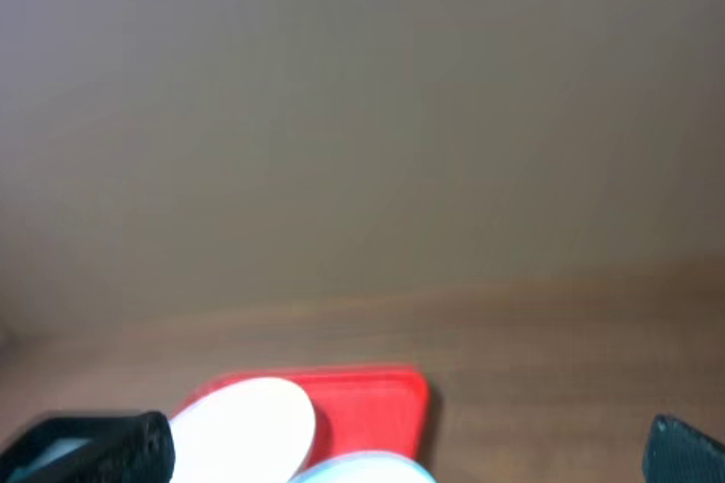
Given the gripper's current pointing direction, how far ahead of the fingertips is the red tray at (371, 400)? 13.1 inches
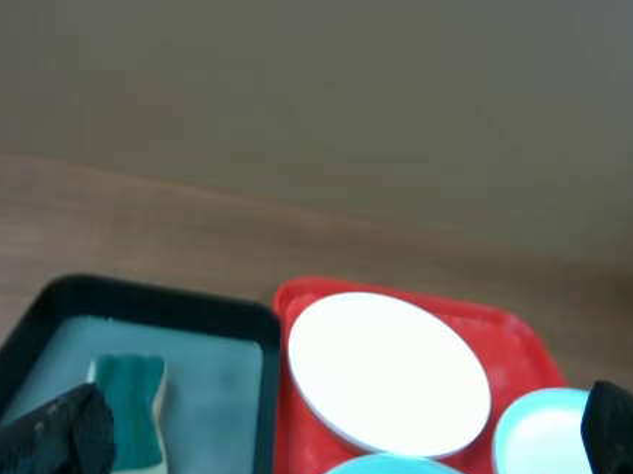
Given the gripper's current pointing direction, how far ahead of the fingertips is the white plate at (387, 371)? 10.5 inches
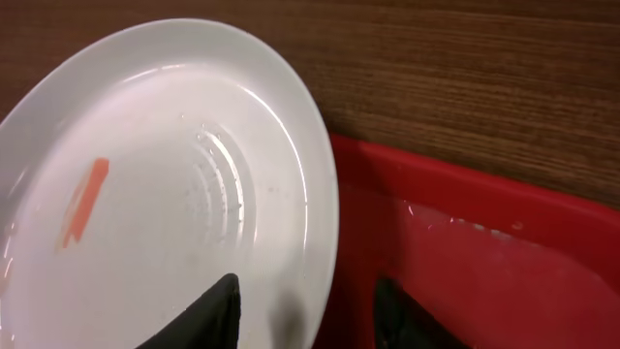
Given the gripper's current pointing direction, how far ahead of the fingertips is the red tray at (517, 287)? 0.3 inches
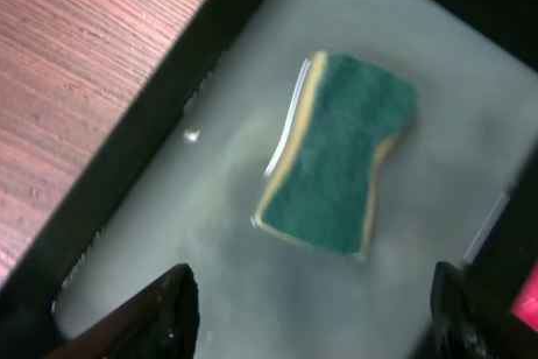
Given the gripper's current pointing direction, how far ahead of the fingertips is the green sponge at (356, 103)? 3.7 inches
